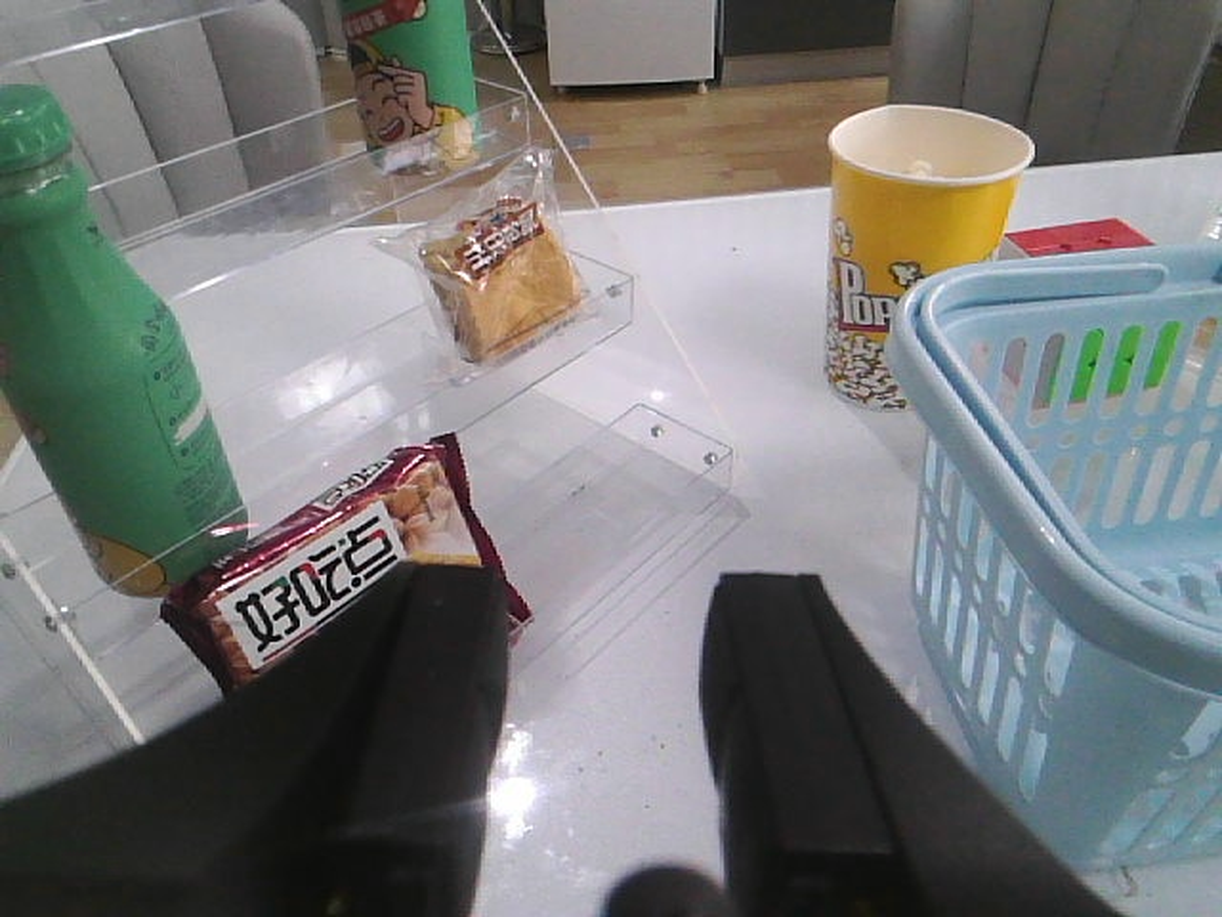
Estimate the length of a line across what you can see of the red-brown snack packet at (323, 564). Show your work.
Real size ≈ 13.9 cm
Edge pixels: (173, 627), (471, 504)
Size in pixels = sqrt((471 - 173)^2 + (627 - 504)^2) = 322 px
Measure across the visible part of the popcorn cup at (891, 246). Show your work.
Real size ≈ 19.8 cm
Edge pixels: (837, 391), (944, 109)
Size in pixels = sqrt((944 - 837)^2 + (391 - 109)^2) = 302 px
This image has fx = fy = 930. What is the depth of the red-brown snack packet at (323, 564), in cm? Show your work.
Depth = focal length * real size / size in pixels = 930 * 13.9 / 322 = 40.1 cm
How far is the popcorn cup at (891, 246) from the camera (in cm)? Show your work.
Depth = focal length * real size / size in pixels = 930 * 19.8 / 302 = 61.0 cm
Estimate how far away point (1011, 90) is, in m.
1.67
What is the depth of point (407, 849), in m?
0.07
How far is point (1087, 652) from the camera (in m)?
0.33
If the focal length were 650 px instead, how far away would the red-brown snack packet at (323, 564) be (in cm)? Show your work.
Depth = focal length * real size / size in pixels = 650 * 13.9 / 322 = 28.1 cm
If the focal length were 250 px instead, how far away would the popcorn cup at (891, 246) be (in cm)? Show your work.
Depth = focal length * real size / size in pixels = 250 * 19.8 / 302 = 16.4 cm
